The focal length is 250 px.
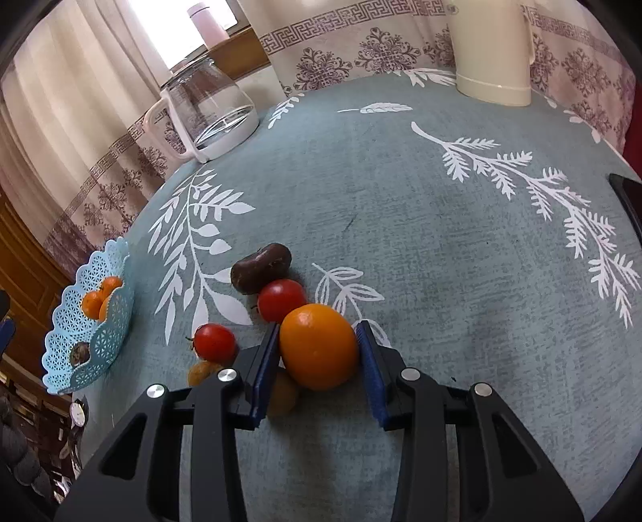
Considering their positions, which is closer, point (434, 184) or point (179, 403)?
point (179, 403)

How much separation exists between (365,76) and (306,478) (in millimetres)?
585

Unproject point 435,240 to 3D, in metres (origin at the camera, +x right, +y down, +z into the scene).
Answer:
(0.073, -0.015, 0.142)

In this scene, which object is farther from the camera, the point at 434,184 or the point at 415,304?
the point at 434,184

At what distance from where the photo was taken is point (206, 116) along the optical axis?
0.36 m

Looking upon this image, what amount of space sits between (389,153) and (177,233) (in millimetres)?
260

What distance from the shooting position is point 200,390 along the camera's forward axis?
64 millimetres

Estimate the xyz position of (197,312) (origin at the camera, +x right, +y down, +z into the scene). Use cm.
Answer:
(-9.8, 3.8, 18.1)

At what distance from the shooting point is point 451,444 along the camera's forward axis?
0.08m

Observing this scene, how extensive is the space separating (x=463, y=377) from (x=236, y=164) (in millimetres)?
353

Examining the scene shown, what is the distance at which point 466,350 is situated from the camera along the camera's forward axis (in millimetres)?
100

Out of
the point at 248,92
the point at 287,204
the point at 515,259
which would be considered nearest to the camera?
the point at 515,259

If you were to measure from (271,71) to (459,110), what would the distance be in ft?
1.54

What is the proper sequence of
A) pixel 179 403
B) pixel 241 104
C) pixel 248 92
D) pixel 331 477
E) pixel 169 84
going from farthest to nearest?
1. pixel 248 92
2. pixel 241 104
3. pixel 169 84
4. pixel 331 477
5. pixel 179 403

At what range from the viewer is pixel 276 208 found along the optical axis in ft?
0.73

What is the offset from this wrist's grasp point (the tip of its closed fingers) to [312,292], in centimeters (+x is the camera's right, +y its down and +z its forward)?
(-0.5, -1.9, 2.5)

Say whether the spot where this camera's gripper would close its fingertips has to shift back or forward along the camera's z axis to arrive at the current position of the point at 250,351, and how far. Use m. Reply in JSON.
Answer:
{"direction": "back", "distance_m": 0.037}

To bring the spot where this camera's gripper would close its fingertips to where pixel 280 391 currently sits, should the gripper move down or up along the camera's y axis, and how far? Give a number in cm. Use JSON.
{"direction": "down", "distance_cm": 2.4}

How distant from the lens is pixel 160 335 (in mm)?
182

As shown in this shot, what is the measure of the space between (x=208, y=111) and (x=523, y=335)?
521 mm

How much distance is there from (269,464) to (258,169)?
0.29 meters

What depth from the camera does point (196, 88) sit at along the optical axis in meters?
0.31

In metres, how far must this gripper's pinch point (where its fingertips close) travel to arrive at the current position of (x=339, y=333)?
0.03

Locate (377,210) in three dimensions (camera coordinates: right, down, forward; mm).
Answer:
(43, -40, 176)

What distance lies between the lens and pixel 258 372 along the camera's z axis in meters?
0.08

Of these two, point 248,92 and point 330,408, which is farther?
point 248,92

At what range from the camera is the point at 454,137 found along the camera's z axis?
0.19 m
